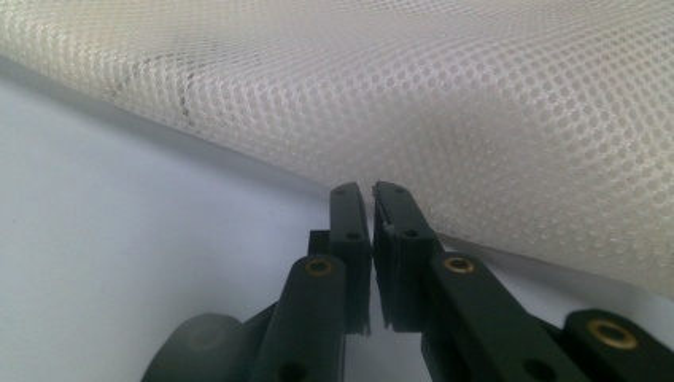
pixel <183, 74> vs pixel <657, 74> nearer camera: pixel <657, 74>
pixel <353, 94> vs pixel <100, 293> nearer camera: pixel <353, 94>
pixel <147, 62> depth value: 14.1 cm
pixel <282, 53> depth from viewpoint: 14.3 cm
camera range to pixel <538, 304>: 12.7 cm
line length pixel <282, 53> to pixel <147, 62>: 5.6 cm
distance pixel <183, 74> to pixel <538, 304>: 15.8 cm
